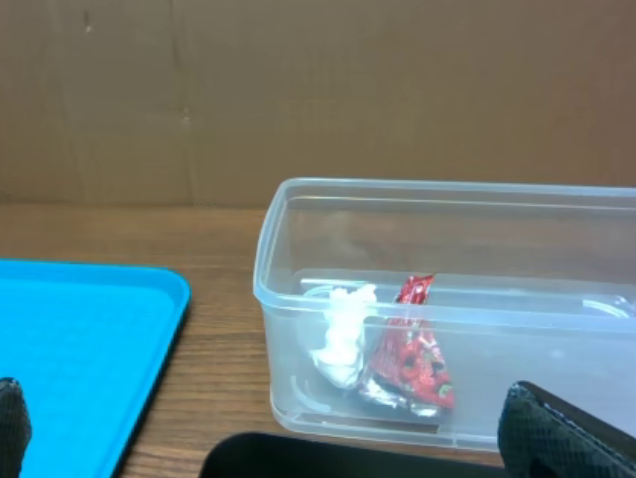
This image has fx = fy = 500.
Point (478, 264) appears at a camera distance of 465 millimetres.
Point (273, 104) appears at a camera distance of 576 millimetres.
Point (337, 388) appears at a camera distance of 305 millimetres.
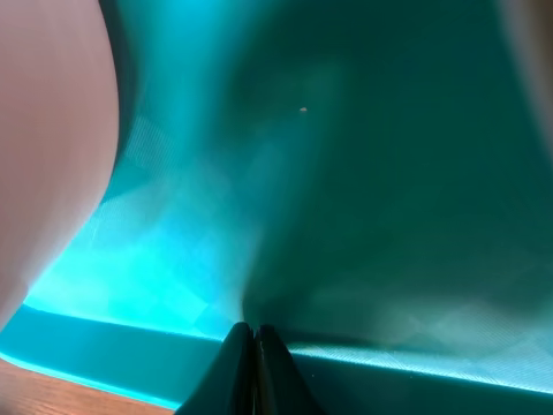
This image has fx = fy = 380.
Point (293, 248) appears at a camera distance of 85 millimetres.
Point (209, 205) appears at a camera distance of 87 millimetres.
Point (363, 170) appears at a camera distance of 71 millimetres.
